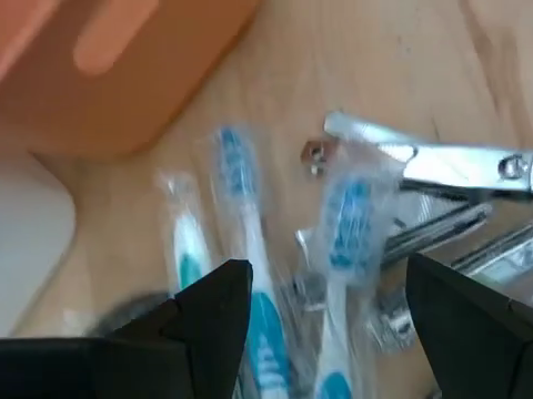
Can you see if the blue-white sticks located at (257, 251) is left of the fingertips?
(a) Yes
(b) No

(a)

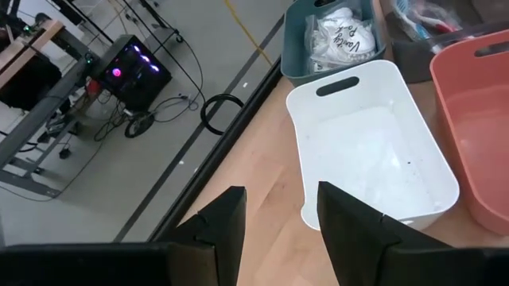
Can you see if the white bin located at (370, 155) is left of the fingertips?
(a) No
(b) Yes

(a)

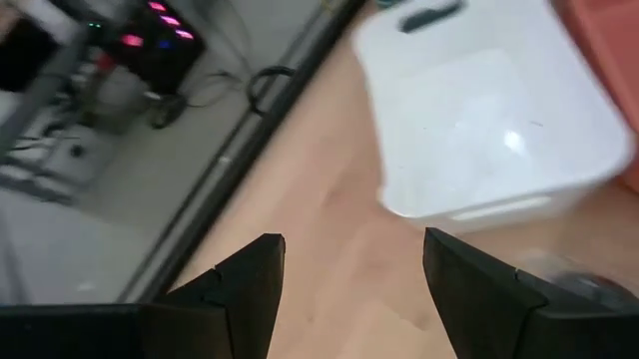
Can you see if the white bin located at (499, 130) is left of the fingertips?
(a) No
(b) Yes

(a)

